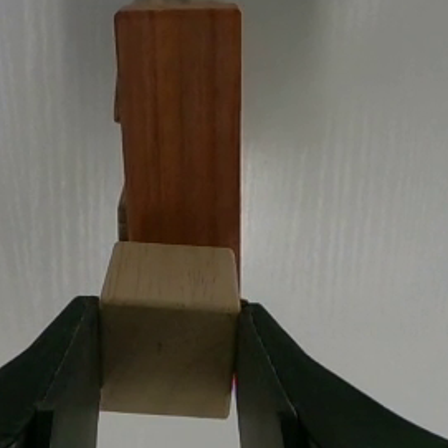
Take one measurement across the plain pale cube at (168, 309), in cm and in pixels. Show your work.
Physical size ≈ 3.9 cm
Opposite edges: (162, 415), (173, 245)
Size in pixels = √((173 - 162)² + (415 - 245)²) = 170 px
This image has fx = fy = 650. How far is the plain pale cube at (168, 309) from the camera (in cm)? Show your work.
Depth = focal length · physical size / size in pixels = 650 · 3.9 / 170 = 14.9 cm
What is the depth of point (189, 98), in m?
0.157
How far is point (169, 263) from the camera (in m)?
0.150
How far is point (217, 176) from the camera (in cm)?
16.5
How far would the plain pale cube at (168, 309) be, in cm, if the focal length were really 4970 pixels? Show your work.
Depth = focal length · physical size / size in pixels = 4970 · 3.9 / 170 = 114.0 cm
